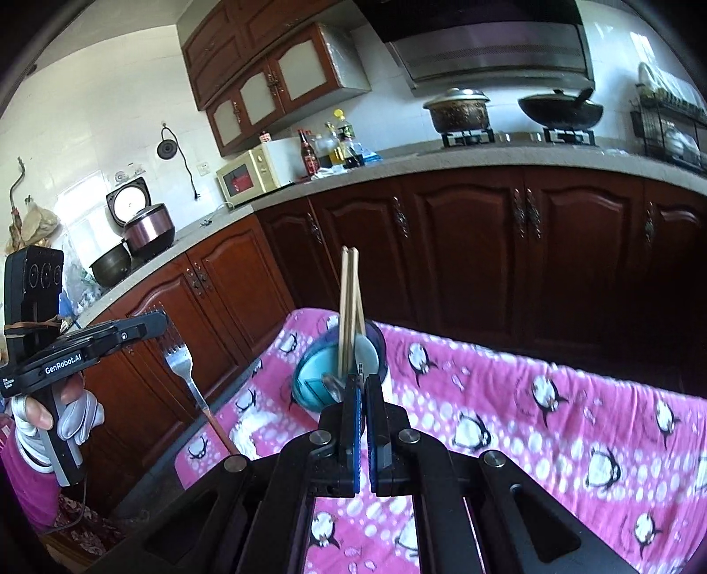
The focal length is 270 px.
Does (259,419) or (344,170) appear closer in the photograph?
(259,419)

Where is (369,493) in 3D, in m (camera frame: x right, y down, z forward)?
(0.016, 0.219, 0.281)

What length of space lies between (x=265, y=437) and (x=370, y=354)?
0.24 m

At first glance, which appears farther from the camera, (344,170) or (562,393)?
(344,170)

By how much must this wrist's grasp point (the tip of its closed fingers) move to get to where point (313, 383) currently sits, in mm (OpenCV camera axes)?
(-57, 53, 211)

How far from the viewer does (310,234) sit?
116.2cm

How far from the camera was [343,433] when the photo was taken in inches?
3.23

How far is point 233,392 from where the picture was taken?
4.223 ft

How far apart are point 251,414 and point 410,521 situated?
312 mm

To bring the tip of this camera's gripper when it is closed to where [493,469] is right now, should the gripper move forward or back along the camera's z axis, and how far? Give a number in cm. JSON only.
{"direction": "back", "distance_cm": 6.9}

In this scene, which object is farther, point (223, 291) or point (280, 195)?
point (223, 291)

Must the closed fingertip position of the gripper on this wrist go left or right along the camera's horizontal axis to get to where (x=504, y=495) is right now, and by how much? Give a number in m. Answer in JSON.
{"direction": "right", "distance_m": 0.036}

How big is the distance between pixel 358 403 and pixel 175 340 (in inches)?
6.87

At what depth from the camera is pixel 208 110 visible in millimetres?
1290

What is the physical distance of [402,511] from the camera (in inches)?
9.85

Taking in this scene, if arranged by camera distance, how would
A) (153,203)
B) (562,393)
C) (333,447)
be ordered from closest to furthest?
(333,447) < (562,393) < (153,203)

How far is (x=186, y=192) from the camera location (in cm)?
136.2

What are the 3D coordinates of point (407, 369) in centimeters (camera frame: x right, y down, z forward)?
(7.7, 8.4, 40.0)

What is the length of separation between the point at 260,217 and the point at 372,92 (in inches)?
35.54

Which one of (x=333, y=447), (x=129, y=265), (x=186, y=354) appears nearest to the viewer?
(x=333, y=447)

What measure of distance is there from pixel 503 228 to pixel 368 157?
28.10 inches

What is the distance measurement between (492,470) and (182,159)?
197.9 centimetres

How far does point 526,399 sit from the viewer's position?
0.918 ft

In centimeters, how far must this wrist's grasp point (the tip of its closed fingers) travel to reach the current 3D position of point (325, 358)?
23.9

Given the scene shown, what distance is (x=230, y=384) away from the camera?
4.164 ft

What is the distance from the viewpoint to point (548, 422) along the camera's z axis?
0.831 feet

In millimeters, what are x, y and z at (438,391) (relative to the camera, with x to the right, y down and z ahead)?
(115, 110, 362)
